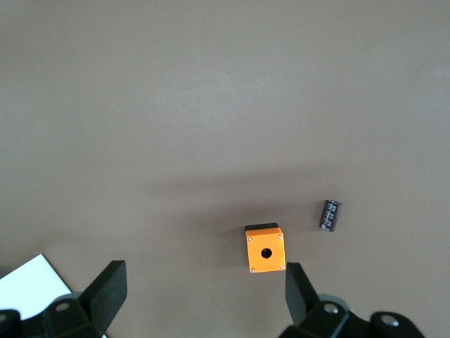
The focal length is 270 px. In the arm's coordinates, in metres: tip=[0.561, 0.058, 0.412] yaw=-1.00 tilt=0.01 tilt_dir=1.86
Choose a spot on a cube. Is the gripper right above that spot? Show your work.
Cube: pixel (265, 248)
Spot straight below the gripper: (222, 176)
Gap right in the image ~ 0.084 m
Gap up in the image ~ -0.135 m
Image right, in the arm's axes = (cos(yaw), sin(yaw)) = (cos(-1.00), sin(-1.00)) = (0.540, -0.841)
Image up, in the arm's axes = (-sin(yaw), cos(yaw)) = (0.841, 0.540)
Move = gap right * image right + gap up * image up = 0.084 * (0.540, -0.841) + (-0.135) * (0.841, 0.540) = (-0.068, -0.144) m
New position = tip + move = (0.561, 0.058) + (-0.068, -0.144) = (0.493, -0.086) m
Distance to move = sqrt((-0.068)**2 + (-0.144)**2) = 0.159 m
Lined up (within 0.02 m)? 0.159 >= 0.02, so no
